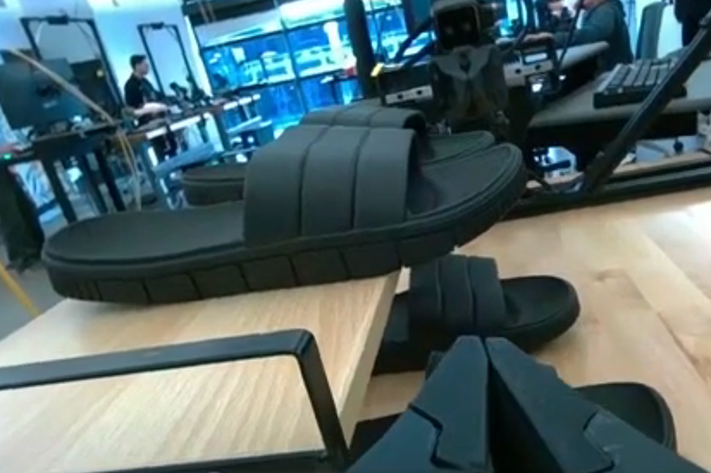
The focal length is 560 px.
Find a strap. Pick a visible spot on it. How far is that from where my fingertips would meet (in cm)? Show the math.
Where the fingertips would meet: at (481, 356), depth ≈ 11.0 cm
Strap: at (327, 178), depth ≈ 26.2 cm
Ahead = object depth - fingertip depth = 26.2 - 11.0 = 15.2 cm
Right of the fingertips ≈ -5.8 cm
Down from the fingertips ≈ -5.7 cm
Straight-line distance = √(ahead² + right² + down²) = √(15.2² + (-5.8)² + (-5.7)²) = 17.2 cm
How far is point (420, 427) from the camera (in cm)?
6.8
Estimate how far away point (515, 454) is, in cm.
8.1
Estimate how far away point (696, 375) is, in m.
0.385
